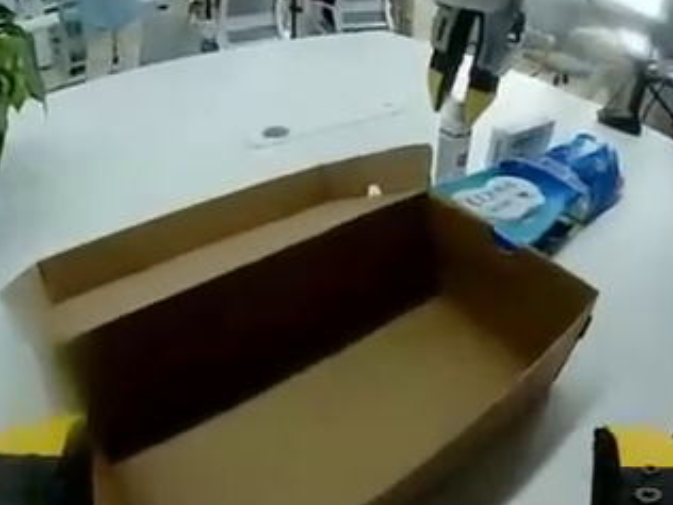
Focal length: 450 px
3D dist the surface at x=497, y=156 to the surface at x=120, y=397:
0.480 metres.
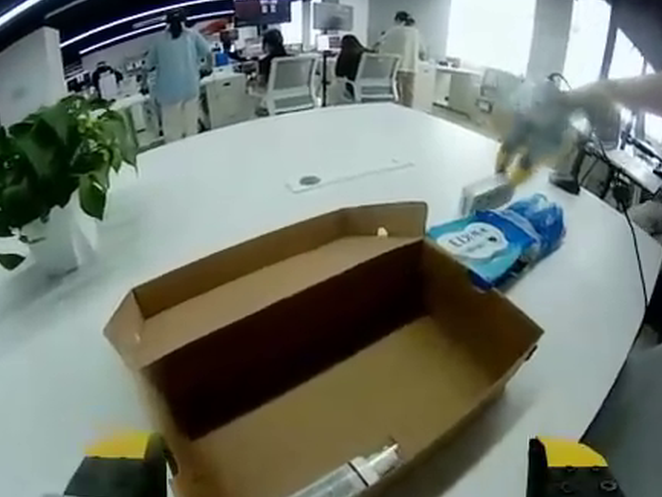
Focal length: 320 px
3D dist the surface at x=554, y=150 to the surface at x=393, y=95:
2.985 metres.
